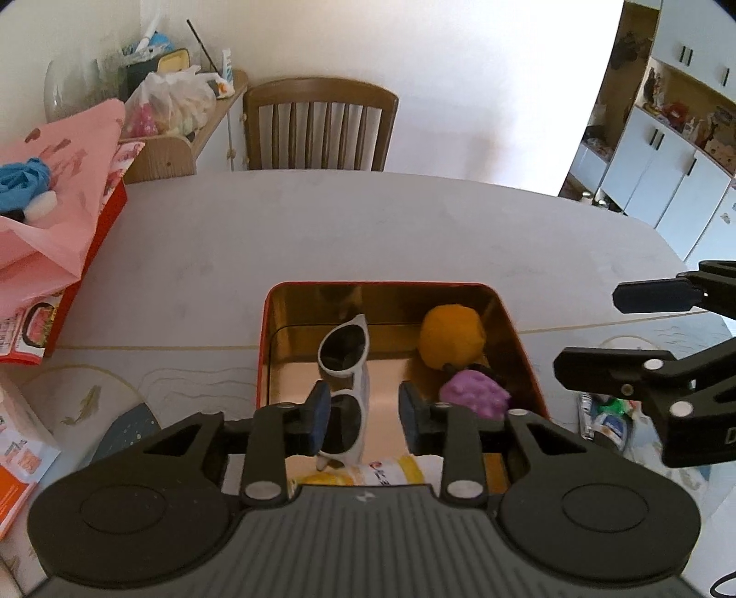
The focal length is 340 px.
Could you estimate how far the white-framed sunglasses @ (347, 368) is from the camera, in mm? 249 millimetres
Could you estimate how far the pale table @ (321, 229) is from the camera, in mm? 399 millimetres
Could you estimate how far point (215, 399) is from the camera, in mm? 246 millimetres
Could you estimate how far point (362, 50) is from the camera, in mm? 837 millimetres
Could you estimate how far point (423, 102) is from the camera, in mm? 994 millimetres
Could you estimate how far point (330, 305) is from the camera, in mm? 272 millimetres
distance from camera to point (532, 120), in mm? 1060 millimetres
I'd like the distance from the camera to point (404, 200). I need it in mm. 461 millimetres
